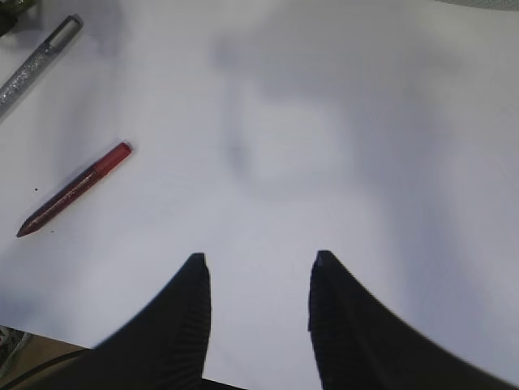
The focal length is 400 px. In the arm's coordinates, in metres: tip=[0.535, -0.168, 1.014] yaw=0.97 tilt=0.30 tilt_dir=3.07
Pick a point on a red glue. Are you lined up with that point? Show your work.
Red glue: pixel (75, 188)
Where the gripper would land: (292, 166)
Gap right in the image ≈ -0.189 m
Gap up in the image ≈ -0.021 m
Image right, in the arm's axes = (cos(yaw), sin(yaw)) = (cos(0.97), sin(0.97)) = (0.565, 0.825)
Image up, in the arm's axes = (-sin(yaw), cos(yaw)) = (-0.825, 0.565)
Move = gap right * image right + gap up * image up = -0.189 * (0.565, 0.825) + (-0.021) * (-0.825, 0.565) = (-0.089, -0.168) m
Target = tip + move = (0.535, -0.168) + (-0.089, -0.168) = (0.446, -0.336) m
Length of the move = sqrt((-0.089)^2 + (-0.168)^2) = 0.190 m
Lined up (within 0.02 m)? 0.190 >= 0.02, so no
